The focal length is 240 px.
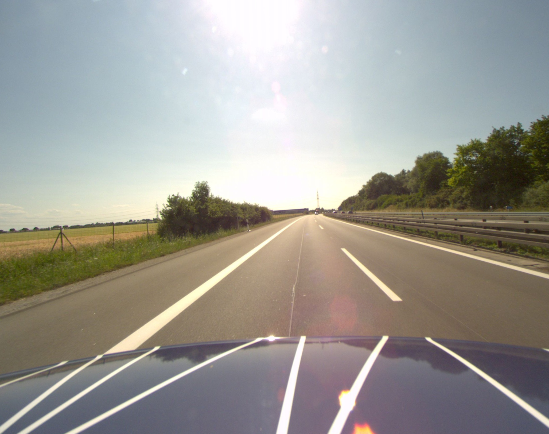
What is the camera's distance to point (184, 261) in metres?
9.46

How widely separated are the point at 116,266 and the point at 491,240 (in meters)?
12.6

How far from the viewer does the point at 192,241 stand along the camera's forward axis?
1548cm

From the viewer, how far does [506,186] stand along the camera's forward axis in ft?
90.2

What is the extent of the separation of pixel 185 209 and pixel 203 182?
4.22 metres

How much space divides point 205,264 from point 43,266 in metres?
4.92

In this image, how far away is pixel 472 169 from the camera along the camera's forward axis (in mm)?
30696

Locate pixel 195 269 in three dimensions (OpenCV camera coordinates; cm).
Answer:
(-238, 163, 791)

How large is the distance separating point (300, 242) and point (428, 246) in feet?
20.6

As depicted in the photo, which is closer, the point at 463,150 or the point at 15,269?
the point at 15,269

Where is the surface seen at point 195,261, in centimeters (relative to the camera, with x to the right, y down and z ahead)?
(-282, 162, 928)

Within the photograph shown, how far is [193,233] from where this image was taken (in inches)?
768

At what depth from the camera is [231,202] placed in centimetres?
2749

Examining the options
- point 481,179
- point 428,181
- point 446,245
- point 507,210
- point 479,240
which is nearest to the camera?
point 479,240

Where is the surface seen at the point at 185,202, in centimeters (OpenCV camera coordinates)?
(-616, -102, 1799)

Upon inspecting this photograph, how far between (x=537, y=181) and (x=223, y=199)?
33998 millimetres

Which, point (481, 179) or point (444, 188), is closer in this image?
point (481, 179)

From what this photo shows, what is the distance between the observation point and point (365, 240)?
43.0ft

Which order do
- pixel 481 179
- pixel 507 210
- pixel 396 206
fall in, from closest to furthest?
pixel 507 210
pixel 481 179
pixel 396 206

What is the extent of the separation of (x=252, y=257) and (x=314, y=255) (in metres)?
2.37

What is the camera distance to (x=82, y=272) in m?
8.10

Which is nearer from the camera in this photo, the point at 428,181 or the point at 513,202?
the point at 513,202

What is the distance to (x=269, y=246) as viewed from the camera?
12265 millimetres
